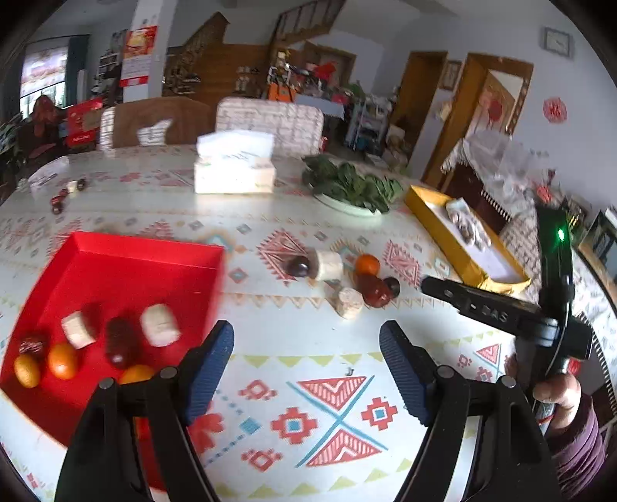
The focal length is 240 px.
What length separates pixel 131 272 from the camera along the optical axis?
0.221 meters

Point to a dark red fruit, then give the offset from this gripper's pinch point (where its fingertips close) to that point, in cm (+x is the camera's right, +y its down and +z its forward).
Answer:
[120, 340], offset (-15.6, 3.2, 1.3)

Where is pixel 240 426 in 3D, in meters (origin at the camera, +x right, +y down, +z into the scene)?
(-0.053, 0.131, 0.148)

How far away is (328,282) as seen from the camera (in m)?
0.288

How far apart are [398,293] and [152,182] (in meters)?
0.471

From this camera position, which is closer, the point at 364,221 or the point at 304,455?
the point at 304,455

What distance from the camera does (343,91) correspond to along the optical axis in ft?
7.394

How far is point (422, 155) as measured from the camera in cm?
261.4

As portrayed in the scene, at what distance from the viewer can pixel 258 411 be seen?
162mm

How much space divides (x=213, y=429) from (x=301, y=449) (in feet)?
0.233

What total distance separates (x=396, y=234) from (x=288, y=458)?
0.382m

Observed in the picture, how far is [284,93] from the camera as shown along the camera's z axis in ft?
6.868

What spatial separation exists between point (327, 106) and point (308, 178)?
99.89 inches

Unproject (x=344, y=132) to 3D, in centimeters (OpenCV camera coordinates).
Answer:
(65.6, -222.3, 366.5)

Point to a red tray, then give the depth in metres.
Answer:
[147, 247], 0.228 metres

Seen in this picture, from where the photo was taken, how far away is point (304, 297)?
0.262 meters

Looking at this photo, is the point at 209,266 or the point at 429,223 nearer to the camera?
the point at 209,266

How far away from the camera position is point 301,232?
1.149 ft

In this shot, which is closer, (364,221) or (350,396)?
(350,396)
